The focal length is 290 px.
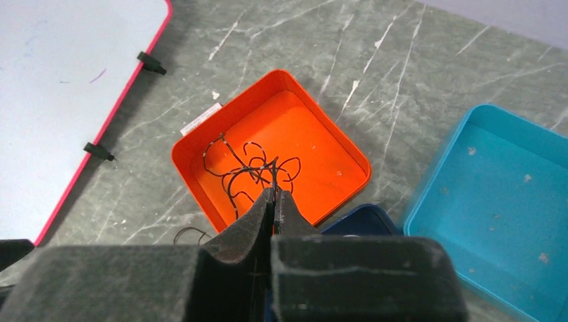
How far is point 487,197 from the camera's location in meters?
0.344

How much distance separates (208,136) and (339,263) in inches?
15.05

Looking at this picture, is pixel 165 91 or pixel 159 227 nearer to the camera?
pixel 159 227

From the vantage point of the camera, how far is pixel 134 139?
1.436ft

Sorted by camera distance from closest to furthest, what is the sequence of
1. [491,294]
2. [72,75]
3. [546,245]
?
1. [491,294]
2. [546,245]
3. [72,75]

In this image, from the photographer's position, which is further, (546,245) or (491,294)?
(546,245)

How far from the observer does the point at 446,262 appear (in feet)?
0.108

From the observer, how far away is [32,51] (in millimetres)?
375

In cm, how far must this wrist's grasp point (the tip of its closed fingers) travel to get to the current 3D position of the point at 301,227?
5.9

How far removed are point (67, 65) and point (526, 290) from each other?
2.057ft

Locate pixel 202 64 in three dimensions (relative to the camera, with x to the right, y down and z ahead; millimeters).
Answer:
(-137, -151, 458)

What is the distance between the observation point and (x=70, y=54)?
1.285 ft

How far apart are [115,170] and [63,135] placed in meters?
0.079

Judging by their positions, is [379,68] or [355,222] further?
[379,68]

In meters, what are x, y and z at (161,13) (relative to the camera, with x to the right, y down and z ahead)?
(-0.191, -0.218, 0.432)

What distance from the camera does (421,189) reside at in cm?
32.4

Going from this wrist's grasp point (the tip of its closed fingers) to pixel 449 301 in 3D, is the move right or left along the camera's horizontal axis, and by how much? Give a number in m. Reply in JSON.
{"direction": "right", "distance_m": 0.022}

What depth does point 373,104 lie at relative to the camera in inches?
15.72

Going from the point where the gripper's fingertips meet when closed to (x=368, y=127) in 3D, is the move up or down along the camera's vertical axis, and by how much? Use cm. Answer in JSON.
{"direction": "up", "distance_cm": 6.1}

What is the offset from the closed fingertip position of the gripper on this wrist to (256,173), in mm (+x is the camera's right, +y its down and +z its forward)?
(-38, 0, 242)

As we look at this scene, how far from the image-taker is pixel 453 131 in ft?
1.096

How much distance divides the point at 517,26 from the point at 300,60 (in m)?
0.298

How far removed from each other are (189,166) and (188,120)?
7.5 cm

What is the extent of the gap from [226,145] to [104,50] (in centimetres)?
21.9

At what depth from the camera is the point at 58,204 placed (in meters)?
0.406

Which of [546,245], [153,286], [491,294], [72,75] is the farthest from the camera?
[72,75]

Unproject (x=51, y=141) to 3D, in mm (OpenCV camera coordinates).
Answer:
(-325, -25, 394)
